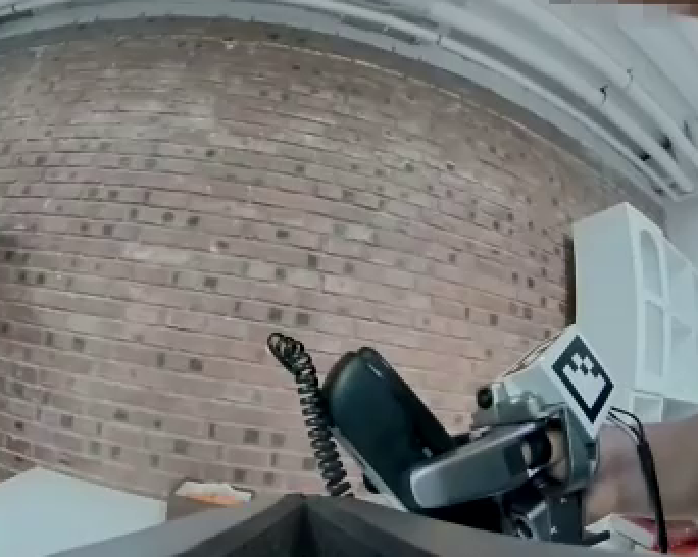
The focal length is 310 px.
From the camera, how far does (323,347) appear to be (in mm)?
867

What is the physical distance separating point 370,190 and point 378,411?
36.99 inches

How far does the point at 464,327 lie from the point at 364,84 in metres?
0.988

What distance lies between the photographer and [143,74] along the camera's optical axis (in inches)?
37.59

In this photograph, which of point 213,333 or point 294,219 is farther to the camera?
point 294,219

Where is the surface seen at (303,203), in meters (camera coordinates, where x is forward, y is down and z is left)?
(0.968, -0.239, 0.139)

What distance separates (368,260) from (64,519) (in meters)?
1.084

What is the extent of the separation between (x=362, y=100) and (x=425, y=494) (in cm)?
128.0

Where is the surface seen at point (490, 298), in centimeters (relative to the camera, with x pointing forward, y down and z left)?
(107.3, 5.9, -50.1)

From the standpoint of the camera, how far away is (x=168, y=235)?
2.715 feet

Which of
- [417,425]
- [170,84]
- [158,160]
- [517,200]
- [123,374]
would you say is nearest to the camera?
[417,425]

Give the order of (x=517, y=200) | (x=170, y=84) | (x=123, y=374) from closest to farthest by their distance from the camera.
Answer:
(x=123, y=374) → (x=170, y=84) → (x=517, y=200)

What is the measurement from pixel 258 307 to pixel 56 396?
0.677 m

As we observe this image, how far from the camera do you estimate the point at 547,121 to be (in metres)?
1.489

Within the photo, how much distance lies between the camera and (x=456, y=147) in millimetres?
1213

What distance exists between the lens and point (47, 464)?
0.538m

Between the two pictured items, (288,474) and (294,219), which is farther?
(294,219)

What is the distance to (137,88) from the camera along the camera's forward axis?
932mm

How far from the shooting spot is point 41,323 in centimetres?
65.0

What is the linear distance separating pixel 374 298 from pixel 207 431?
24.72 inches

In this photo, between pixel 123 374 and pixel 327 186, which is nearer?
pixel 123 374

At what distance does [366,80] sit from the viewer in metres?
1.191

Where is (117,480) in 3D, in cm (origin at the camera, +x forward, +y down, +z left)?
(59.6, 55.4, 65.0)
